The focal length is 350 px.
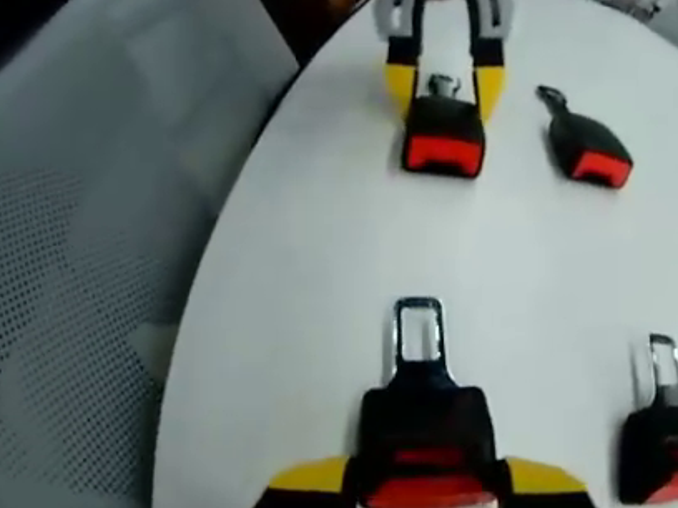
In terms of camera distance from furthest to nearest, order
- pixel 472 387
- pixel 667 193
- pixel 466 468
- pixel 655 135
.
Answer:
pixel 655 135 → pixel 667 193 → pixel 472 387 → pixel 466 468

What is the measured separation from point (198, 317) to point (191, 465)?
7.3cm

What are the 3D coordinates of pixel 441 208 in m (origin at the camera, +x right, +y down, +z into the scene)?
(0.058, -0.027, 0.194)

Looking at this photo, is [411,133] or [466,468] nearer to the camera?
[466,468]

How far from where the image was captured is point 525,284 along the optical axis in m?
0.158

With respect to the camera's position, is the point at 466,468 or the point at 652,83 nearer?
the point at 466,468

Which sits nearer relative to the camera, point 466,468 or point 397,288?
point 466,468

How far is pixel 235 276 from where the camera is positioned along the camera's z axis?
0.182 m

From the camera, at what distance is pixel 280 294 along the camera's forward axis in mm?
172

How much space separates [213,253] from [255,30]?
0.238m

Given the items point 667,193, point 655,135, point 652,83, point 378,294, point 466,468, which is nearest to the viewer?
point 466,468

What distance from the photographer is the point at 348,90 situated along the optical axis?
0.295 m

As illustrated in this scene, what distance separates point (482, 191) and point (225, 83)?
0.223 m

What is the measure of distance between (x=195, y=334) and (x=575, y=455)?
0.188 metres

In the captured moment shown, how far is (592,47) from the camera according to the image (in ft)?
1.405

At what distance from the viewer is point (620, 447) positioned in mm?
100

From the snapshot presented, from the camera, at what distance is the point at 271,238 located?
7.67 inches

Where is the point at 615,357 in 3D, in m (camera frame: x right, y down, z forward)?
(0.134, 0.048, 0.126)

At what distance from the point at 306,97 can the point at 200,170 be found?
4.71 inches

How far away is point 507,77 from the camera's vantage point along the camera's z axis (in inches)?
12.06

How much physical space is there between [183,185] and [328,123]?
0.116 meters

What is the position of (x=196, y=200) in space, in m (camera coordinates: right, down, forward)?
(-0.099, -0.039, 0.228)

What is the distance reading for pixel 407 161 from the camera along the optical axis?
20.8cm
